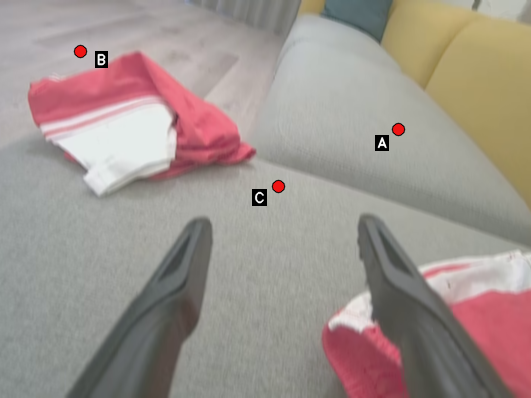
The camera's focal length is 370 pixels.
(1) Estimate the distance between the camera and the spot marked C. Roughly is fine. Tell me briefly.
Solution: 40 centimetres.
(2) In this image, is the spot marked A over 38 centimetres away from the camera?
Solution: Yes.
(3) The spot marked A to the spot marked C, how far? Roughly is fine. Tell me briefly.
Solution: I'd say 44 centimetres.
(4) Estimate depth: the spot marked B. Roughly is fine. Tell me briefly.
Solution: I'd estimate 160 centimetres.
